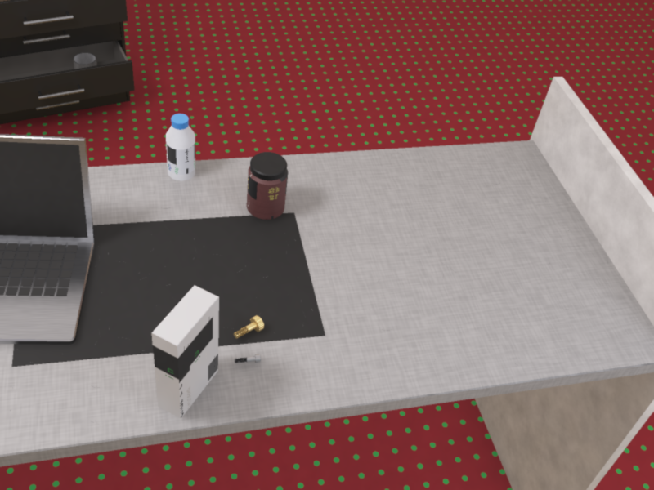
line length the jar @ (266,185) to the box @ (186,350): 0.41 m
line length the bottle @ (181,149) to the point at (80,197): 0.22 m
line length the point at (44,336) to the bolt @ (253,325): 0.31 m
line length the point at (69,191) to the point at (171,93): 1.73 m
